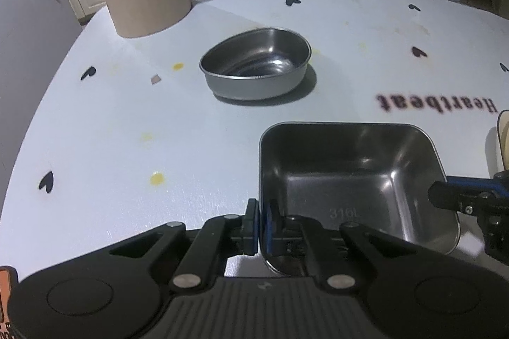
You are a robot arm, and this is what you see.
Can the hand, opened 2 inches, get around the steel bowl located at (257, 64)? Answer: no
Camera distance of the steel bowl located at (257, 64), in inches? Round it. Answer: About 12 inches.
